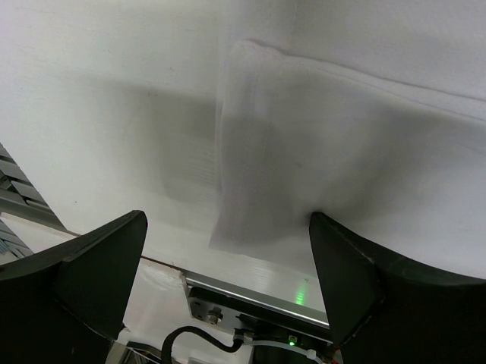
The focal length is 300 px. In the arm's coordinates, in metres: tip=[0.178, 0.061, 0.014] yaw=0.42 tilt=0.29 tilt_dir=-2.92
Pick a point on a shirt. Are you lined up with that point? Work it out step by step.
Shirt: at (258, 182)
Going straight down, the gripper lands at: (234, 200)
Offset right in the image ≈ 0.012 m
Offset up in the image ≈ 0.018 m
Image right, in the arm's axes = (cos(yaw), sin(yaw)) = (cos(0.42), sin(0.42)) = (0.913, 0.408)
Image up, in the arm's axes = (-sin(yaw), cos(yaw)) = (-0.408, 0.913)
Move = offset right × image right + offset up × image up = 0.012 × (0.913, 0.408) + 0.018 × (-0.408, 0.913) = (0.004, 0.021) m
New position = tip + move = (0.178, 0.061) + (0.004, 0.021) = (0.182, 0.082) m
Distance to move = √(0.004² + 0.021²) = 0.021 m
Lined up (within 0.02 m)? 0.021 ≥ 0.02, so no
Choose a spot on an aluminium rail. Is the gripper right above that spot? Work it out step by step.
Aluminium rail: at (259, 298)
Going straight down, the gripper lands at: (234, 200)
Offset right in the image ≈ 0.019 m
Offset up in the image ≈ -0.126 m
Image right, in the arm's axes = (cos(yaw), sin(yaw)) = (cos(0.42), sin(0.42)) = (0.913, 0.408)
Image up, in the arm's axes = (-sin(yaw), cos(yaw)) = (-0.408, 0.913)
Move = offset right × image right + offset up × image up = 0.019 × (0.913, 0.408) + (-0.126) × (-0.408, 0.913) = (0.069, -0.107) m
New position = tip + move = (0.178, 0.061) + (0.069, -0.107) = (0.247, -0.046) m
Distance to move = √(0.069² + (-0.107)²) = 0.127 m
Lined up (within 0.02 m)? 0.127 ≥ 0.02, so no
